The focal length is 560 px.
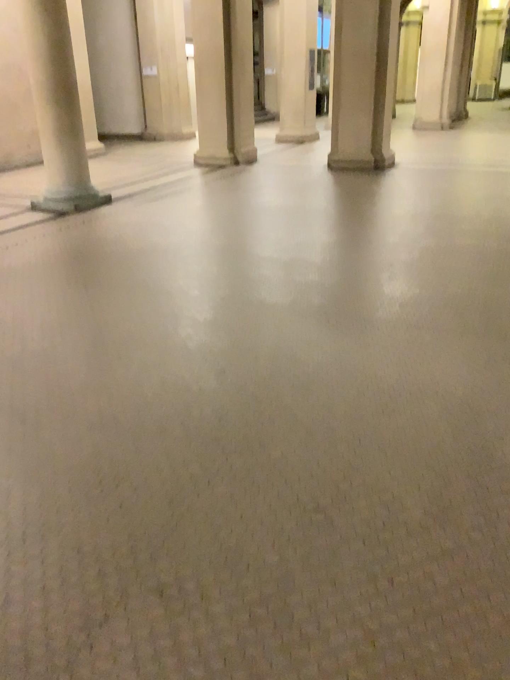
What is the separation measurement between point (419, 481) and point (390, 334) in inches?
56.9

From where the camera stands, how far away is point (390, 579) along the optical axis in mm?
1773

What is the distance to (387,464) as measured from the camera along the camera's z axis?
2.31m

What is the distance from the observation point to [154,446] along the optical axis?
2461 mm

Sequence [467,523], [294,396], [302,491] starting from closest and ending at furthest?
[467,523] → [302,491] → [294,396]

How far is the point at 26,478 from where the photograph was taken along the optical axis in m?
2.29

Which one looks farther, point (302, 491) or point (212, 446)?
point (212, 446)

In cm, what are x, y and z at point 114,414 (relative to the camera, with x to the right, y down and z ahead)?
(-67, 39, 271)

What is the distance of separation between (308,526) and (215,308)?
2.25 m

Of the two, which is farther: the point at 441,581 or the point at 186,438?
the point at 186,438

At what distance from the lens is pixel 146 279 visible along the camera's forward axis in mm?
4656

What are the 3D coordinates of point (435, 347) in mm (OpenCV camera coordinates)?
(1071, 91, 3326)

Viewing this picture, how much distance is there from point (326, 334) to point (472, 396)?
1025mm

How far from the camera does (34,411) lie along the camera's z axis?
109 inches

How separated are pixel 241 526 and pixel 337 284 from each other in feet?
9.02

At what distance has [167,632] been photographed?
162 cm

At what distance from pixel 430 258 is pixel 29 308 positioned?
334 cm

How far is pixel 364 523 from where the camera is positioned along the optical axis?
78.9 inches

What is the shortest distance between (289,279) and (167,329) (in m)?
1.31

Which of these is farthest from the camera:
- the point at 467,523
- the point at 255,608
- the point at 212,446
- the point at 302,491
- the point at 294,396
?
the point at 294,396

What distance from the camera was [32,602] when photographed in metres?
1.73

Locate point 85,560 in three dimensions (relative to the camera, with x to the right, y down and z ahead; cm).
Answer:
(-56, 76, 188)
